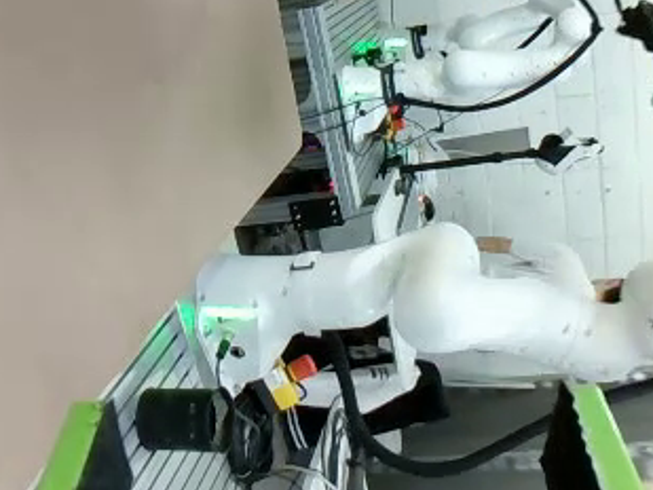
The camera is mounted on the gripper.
* **deeper of pixel (459, 208) and pixel (301, 286):** pixel (459, 208)
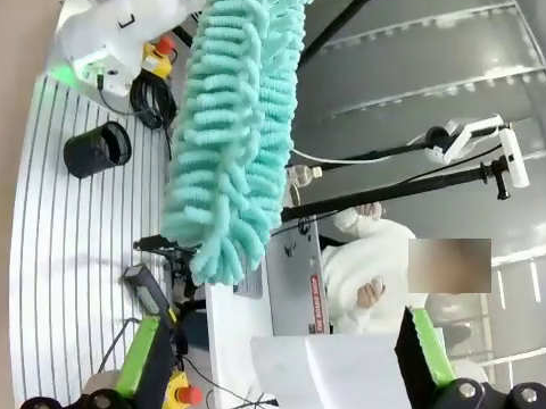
* **deeper of pixel (108, 359) and pixel (441, 232):** pixel (441, 232)
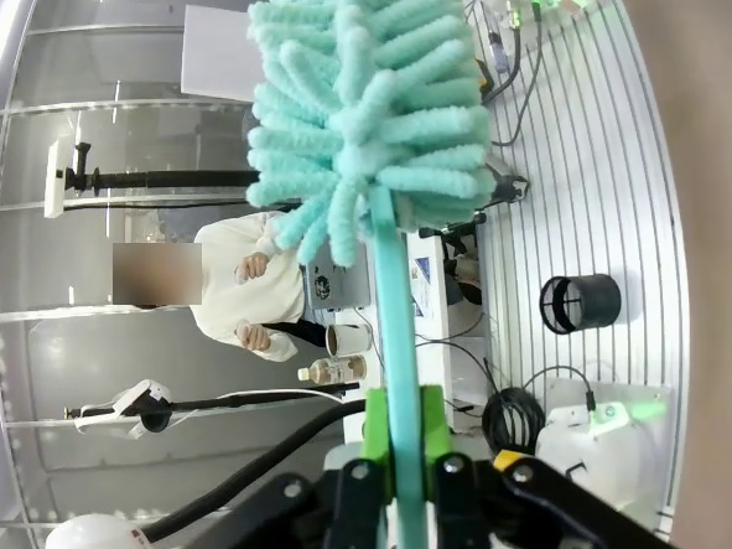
* **deeper of the handle at (396, 356) and pixel (222, 238):** pixel (222, 238)
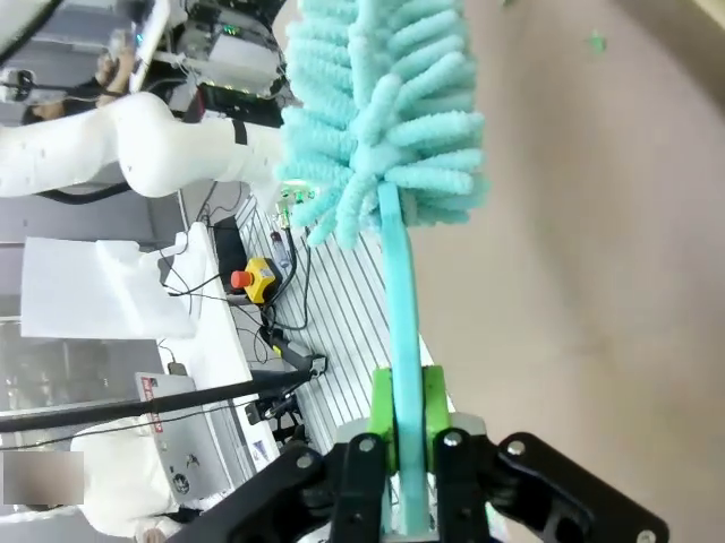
* **deeper of pixel (142, 227) and the handle at (404, 341):** pixel (142, 227)
